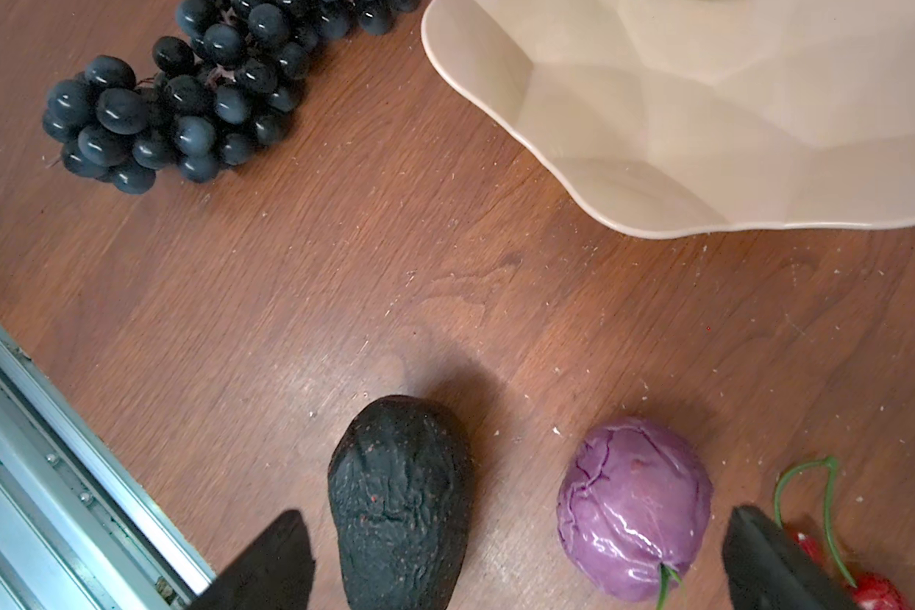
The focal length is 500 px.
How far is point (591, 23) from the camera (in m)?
0.242
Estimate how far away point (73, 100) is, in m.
0.220
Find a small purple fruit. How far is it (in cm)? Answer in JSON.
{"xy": [635, 508], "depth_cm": 17.2}
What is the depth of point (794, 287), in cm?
22.1
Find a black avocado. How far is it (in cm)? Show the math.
Location: (401, 518)
Edge pixels: (334, 523), (470, 523)
Size in the image = 470 - 334 = 136 px
True size ≈ 5.1 cm
Depth = focal length × true size / size in the image = 500 × 5.1 / 136 = 18.8 cm
